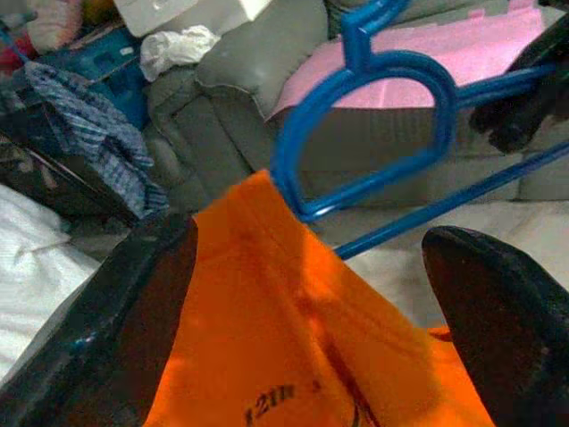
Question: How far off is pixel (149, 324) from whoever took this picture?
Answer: 7.0 centimetres.

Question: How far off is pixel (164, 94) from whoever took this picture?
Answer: 99.9 centimetres.

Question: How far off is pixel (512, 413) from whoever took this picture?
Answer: 6.9 centimetres.

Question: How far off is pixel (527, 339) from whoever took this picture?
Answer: 6.4 centimetres.

